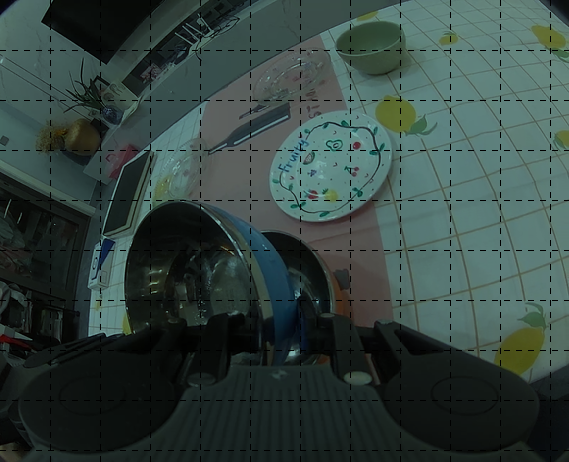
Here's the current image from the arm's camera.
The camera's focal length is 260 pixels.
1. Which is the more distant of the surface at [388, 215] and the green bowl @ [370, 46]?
the green bowl @ [370, 46]
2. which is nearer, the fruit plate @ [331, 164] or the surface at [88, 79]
the fruit plate @ [331, 164]
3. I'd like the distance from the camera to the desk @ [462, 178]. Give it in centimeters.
20.3 centimetres
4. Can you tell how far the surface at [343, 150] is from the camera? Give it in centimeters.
27.9 centimetres
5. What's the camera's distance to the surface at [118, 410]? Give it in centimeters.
4.0 centimetres
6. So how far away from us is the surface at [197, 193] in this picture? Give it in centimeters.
41.5 centimetres
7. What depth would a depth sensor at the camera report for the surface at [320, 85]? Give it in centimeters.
34.7 centimetres
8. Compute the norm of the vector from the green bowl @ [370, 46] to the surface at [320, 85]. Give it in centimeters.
10.0 centimetres
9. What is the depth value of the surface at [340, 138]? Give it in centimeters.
28.9 centimetres
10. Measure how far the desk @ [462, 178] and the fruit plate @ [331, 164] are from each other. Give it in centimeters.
14.2 centimetres
